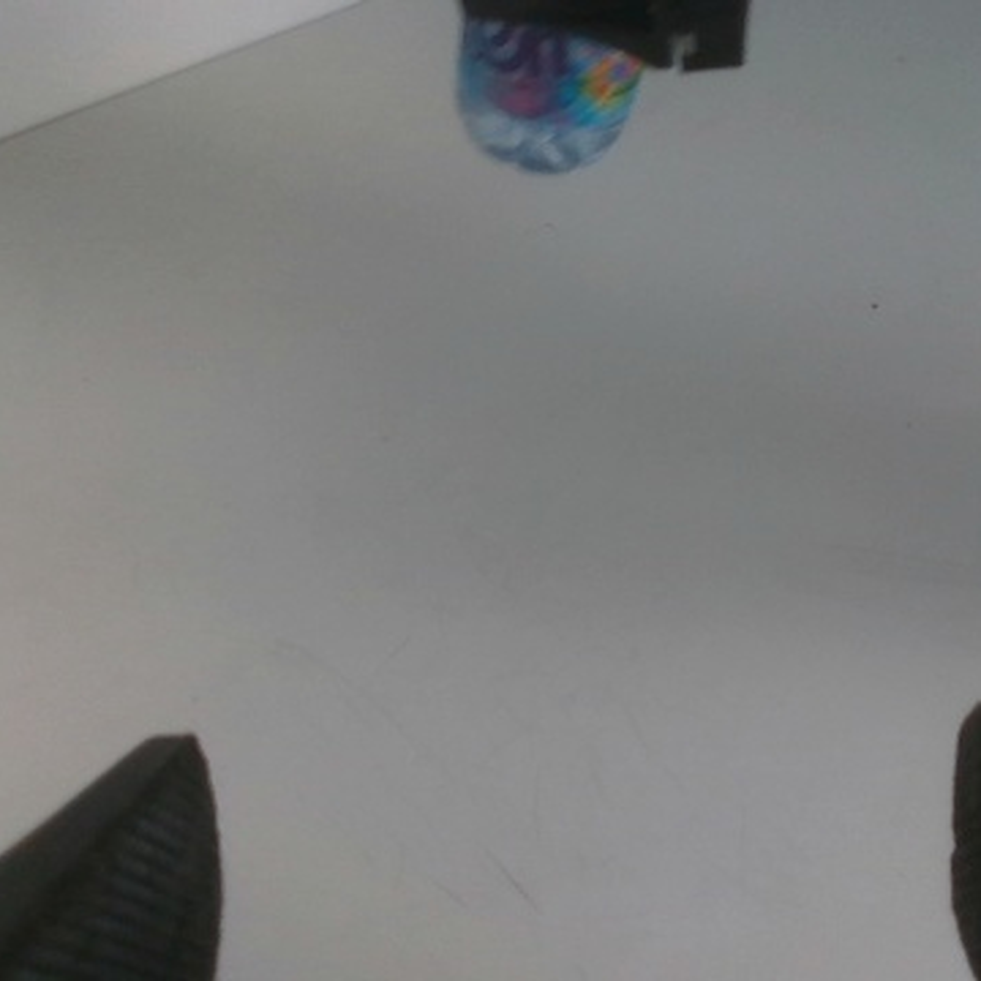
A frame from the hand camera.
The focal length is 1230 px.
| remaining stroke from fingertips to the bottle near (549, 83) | 31.9 cm. |
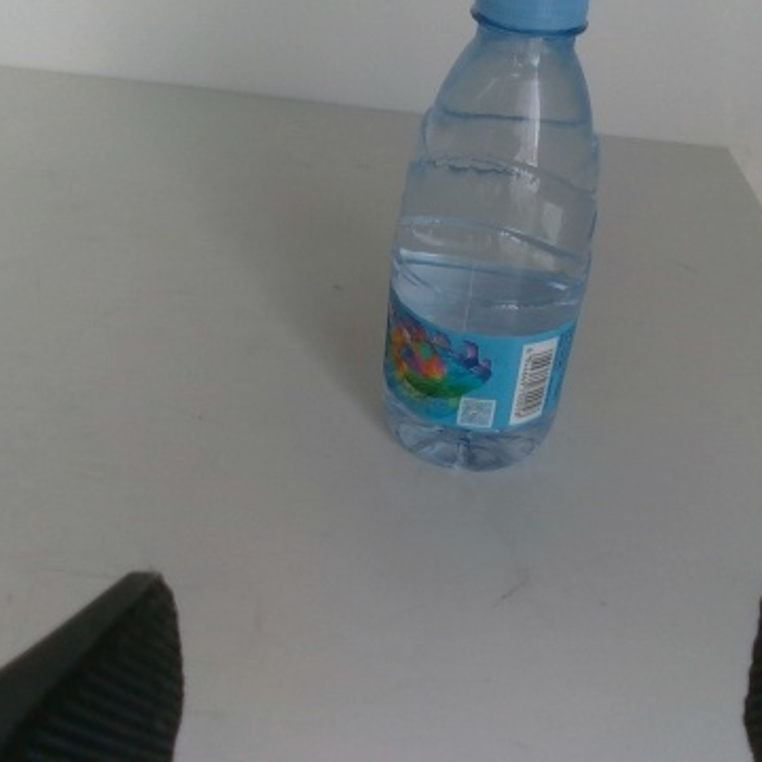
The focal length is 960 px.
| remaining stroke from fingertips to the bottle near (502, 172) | 18.2 cm. |
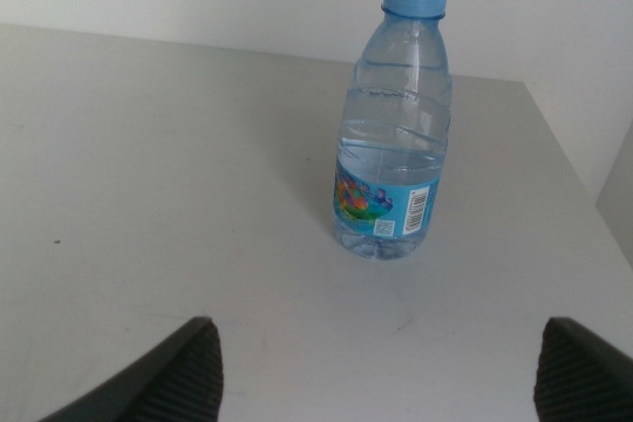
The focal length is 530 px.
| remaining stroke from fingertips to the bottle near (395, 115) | 18.5 cm. |
